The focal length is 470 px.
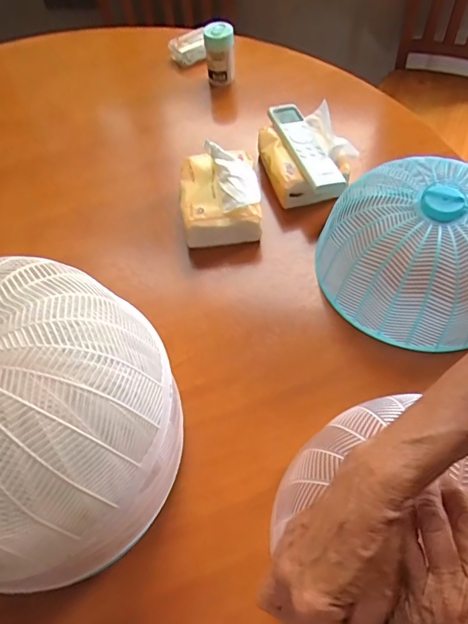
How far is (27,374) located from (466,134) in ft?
4.217

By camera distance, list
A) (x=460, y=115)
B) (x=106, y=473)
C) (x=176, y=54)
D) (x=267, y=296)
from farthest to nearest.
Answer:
(x=460, y=115) → (x=176, y=54) → (x=267, y=296) → (x=106, y=473)

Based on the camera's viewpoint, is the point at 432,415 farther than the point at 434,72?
No

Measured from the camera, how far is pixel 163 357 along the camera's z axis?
40.1cm

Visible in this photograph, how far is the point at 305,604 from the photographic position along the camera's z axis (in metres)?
0.265

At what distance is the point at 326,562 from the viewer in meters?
0.271

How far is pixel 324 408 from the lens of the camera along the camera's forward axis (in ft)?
1.589

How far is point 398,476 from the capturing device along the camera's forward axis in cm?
27.6

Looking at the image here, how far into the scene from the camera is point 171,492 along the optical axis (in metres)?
0.451

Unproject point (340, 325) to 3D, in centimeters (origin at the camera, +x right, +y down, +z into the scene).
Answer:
(12.2, 1.5, 53.9)

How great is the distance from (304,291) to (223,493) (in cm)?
24.5

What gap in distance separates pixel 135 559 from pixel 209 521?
0.238 ft

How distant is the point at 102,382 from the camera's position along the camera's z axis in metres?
0.339

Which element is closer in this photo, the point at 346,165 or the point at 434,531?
the point at 434,531

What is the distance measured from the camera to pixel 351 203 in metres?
0.531

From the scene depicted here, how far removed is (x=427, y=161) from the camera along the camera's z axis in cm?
52.9

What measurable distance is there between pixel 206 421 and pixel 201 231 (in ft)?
0.773

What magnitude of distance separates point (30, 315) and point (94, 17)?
1381mm

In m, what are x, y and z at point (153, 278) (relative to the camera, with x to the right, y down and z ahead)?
(-0.103, -0.043, 0.600)

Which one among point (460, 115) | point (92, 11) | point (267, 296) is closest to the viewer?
point (267, 296)

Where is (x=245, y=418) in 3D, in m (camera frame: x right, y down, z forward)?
(0.011, 0.110, 0.485)

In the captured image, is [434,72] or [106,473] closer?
[106,473]

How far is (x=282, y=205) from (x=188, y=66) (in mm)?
359
